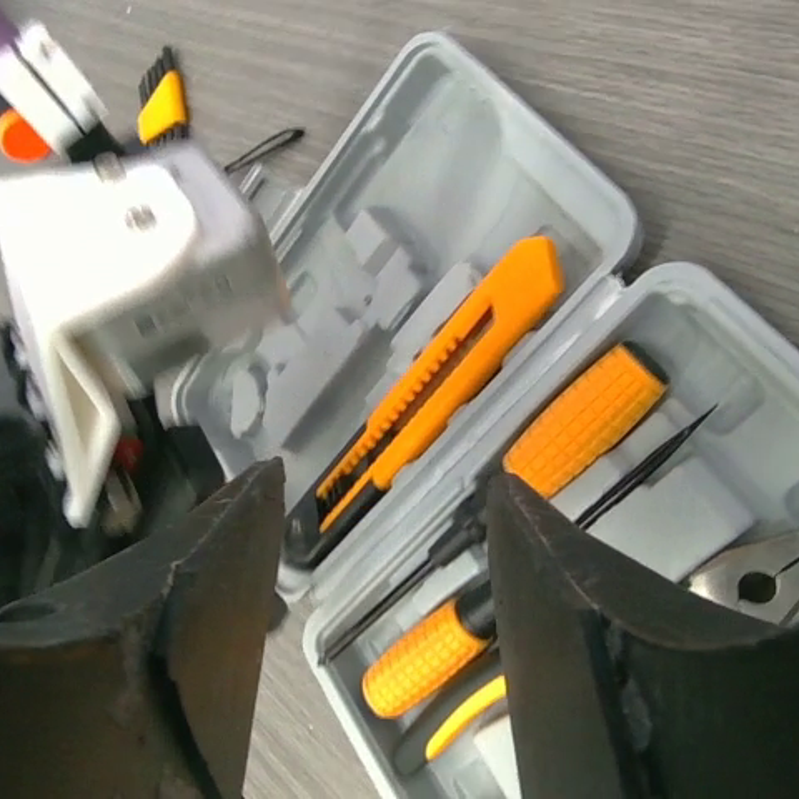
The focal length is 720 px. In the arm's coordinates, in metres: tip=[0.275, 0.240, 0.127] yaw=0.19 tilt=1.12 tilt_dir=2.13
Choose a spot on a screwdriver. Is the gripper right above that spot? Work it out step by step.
Screwdriver: at (596, 411)
Spot straight below the gripper: (587, 483)
Gap right in the picture ≈ 0.014 m
Gap up in the picture ≈ 0.021 m
Picture right, in the arm's axes = (cos(yaw), sin(yaw)) = (cos(0.19), sin(0.19)) = (0.982, 0.189)
Picture up, in the arm's axes = (-sin(yaw), cos(yaw)) = (-0.189, 0.982)
Move = gap right × picture right + gap up × picture up = 0.014 × (0.982, 0.189) + 0.021 × (-0.189, 0.982) = (0.010, 0.023) m
Goal = tip + move = (0.275, 0.240) + (0.010, 0.023) = (0.285, 0.263) m
Distance to move = √(0.010² + 0.023²) = 0.025 m
Lined up (within 0.02 m)? 0.025 ≥ 0.02, so no
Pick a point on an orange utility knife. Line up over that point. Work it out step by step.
Orange utility knife: at (508, 303)
Spot straight below the gripper: (587, 483)
Gap right in the picture ≈ -0.013 m
Gap up in the picture ≈ 0.058 m
Picture right, in the arm's axes = (cos(yaw), sin(yaw)) = (cos(0.19), sin(0.19)) = (0.982, 0.189)
Picture up, in the arm's axes = (-sin(yaw), cos(yaw)) = (-0.189, 0.982)
Move = gap right × picture right + gap up × picture up = -0.013 × (0.982, 0.189) + 0.058 × (-0.189, 0.982) = (-0.024, 0.054) m
Goal = tip + move = (0.275, 0.240) + (-0.024, 0.054) = (0.251, 0.294) m
Distance to move = √((-0.024)² + 0.054²) = 0.059 m
Lined up before the move (within 0.02 m)? 0.059 ≥ 0.02, so no
